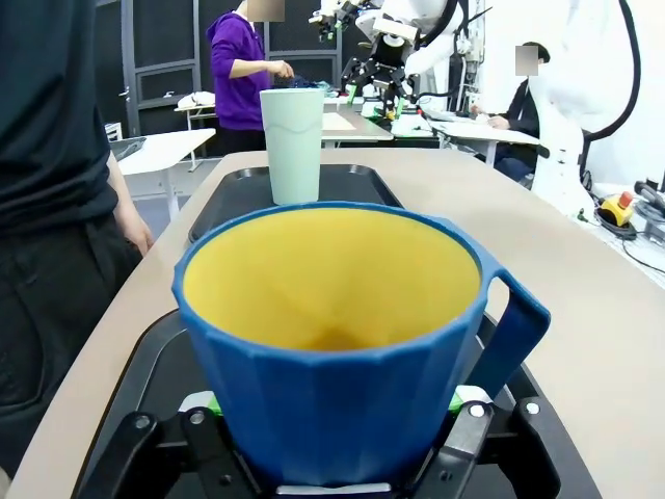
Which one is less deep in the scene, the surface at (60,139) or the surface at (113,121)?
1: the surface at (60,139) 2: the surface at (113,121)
1

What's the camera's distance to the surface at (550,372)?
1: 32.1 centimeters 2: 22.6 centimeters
2

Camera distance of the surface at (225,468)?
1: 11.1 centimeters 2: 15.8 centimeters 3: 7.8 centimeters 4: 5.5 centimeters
3

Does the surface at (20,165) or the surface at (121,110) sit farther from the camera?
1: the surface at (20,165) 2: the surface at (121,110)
2

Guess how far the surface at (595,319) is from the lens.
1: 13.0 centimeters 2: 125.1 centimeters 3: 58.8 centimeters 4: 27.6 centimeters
4

